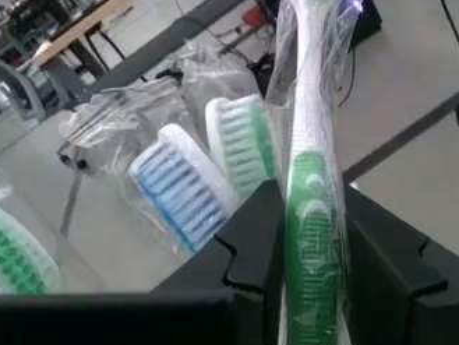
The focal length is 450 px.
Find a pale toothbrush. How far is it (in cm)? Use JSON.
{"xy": [177, 176], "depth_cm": 12.2}
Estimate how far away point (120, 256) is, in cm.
202.7
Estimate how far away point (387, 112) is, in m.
1.74
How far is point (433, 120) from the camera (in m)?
1.56
